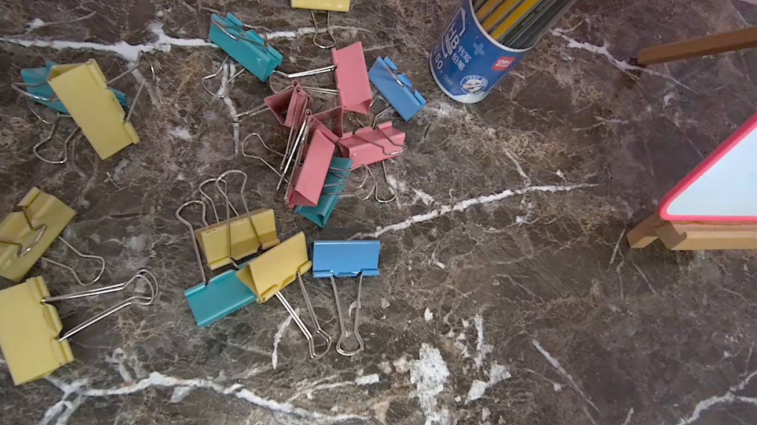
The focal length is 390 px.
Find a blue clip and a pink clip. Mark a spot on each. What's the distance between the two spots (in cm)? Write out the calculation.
Blue clip: at (394, 85), depth ≈ 32.9 cm
Pink clip: at (352, 76), depth ≈ 31.8 cm
Offset in the image plane ≈ 3.5 cm
Depth offset = 32.9 − 31.8 = 1.1 cm
Distance = √(offset in the image plane² + depth offset²) = √(3.5² + 1.1²) = 3.7 cm
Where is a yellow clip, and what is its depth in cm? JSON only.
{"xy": [78, 82], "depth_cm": 22.5}
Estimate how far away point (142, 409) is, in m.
0.243
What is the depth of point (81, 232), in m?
0.251
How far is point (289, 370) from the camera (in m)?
0.273
